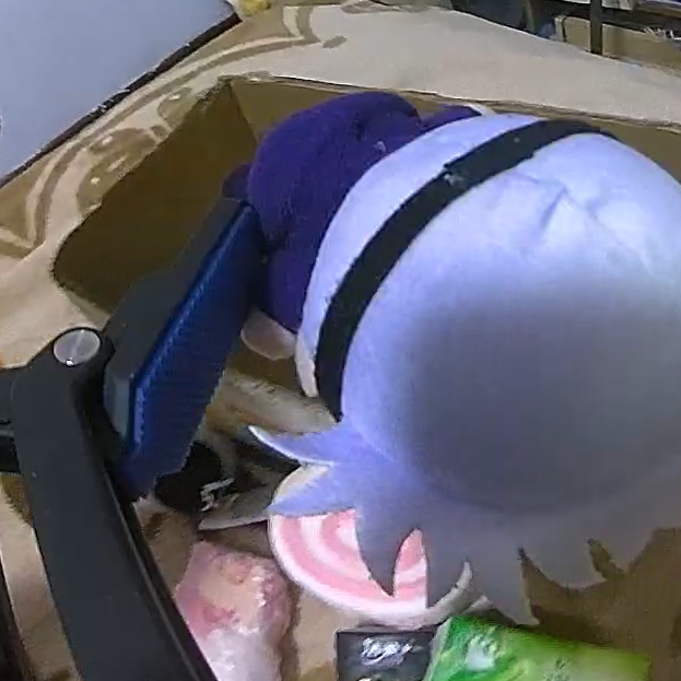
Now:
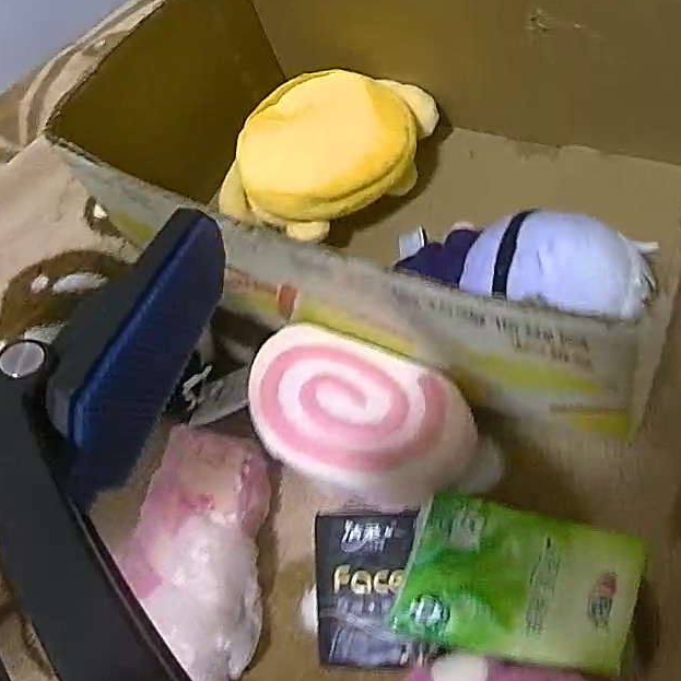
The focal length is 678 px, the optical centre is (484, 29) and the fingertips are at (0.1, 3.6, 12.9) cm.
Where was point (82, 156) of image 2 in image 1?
[84, 298]
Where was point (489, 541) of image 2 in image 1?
[502, 663]
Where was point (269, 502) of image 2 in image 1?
[289, 616]
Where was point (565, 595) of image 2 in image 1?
out of view
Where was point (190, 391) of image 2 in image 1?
[211, 494]
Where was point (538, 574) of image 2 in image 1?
out of view
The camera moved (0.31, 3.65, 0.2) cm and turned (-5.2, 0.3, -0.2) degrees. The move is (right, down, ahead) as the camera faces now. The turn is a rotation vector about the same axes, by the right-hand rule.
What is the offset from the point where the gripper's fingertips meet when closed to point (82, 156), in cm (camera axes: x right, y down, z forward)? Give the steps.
Match in image 1: (84, 298)
Lens distortion: too large to triangulate
Depth by eye ≈ 21.9 cm
Right of the camera ≈ -15.1 cm
Down from the camera ≈ 4.8 cm
From the fingertips = (right, down, depth) − fingertips = (-15.1, 4.8, 21.9) − (0.1, 3.6, 12.9) = (-15.2, 1.2, 9.0) cm
Between the fingers? no
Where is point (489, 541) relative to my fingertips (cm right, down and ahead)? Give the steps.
Match in image 1: (502, 663)
Lens distortion: too large to triangulate
Depth by eye ≈ 16.4 cm
Right of the camera ≈ 0.1 cm
Down from the camera ≈ 15.7 cm
From the fingertips = (right, down, depth) − fingertips = (0.1, 15.7, 16.4) − (0.1, 3.6, 12.9) = (0.0, 12.1, 3.5) cm
Between the fingers? no
